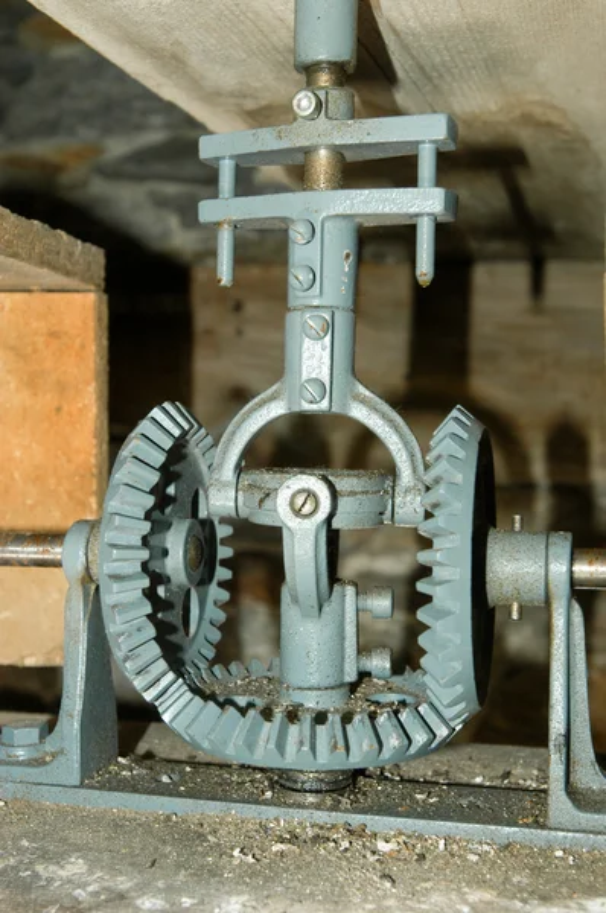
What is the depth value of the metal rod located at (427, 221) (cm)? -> 80.1
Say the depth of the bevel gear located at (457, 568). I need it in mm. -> 772
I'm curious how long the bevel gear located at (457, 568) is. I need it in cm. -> 14.1
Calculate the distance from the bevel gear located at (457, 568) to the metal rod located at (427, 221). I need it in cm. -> 15.8
